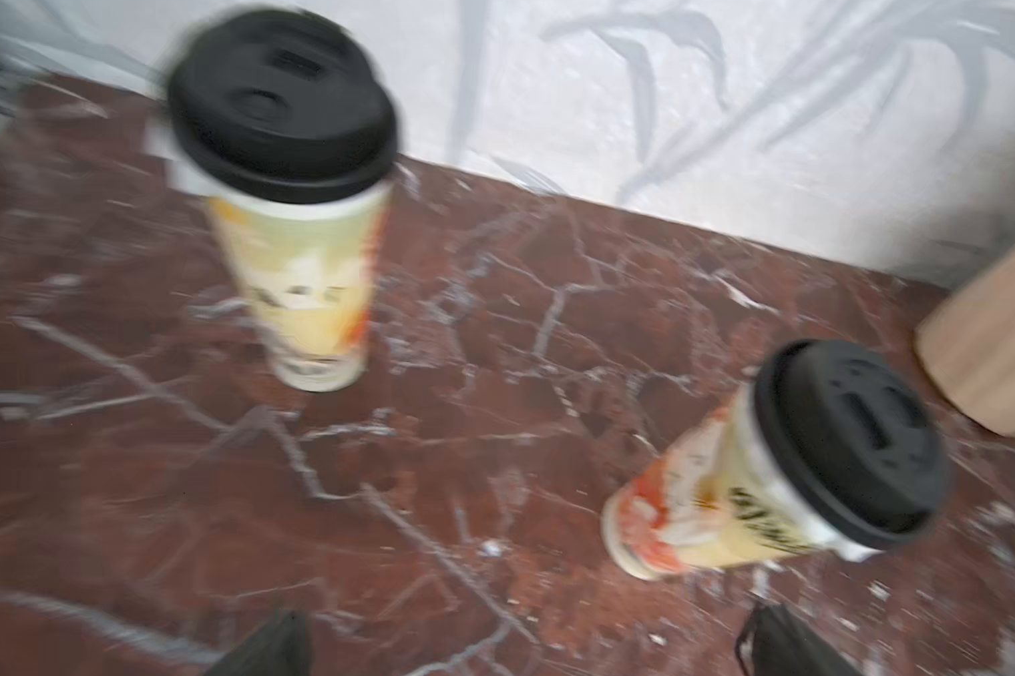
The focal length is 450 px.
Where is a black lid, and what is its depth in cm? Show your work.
Pixel: (282, 114)
Edges: (190, 157), (371, 67)
Size in pixels = √((371 − 190)² + (157 − 67)²) = 202 px
Real size ≈ 8.0 cm
Depth = focal length × real size / size in pixels = 450 × 8.0 / 202 = 17.8 cm
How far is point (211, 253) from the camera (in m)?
0.337
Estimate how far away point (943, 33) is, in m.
0.440
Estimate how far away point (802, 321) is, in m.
0.535
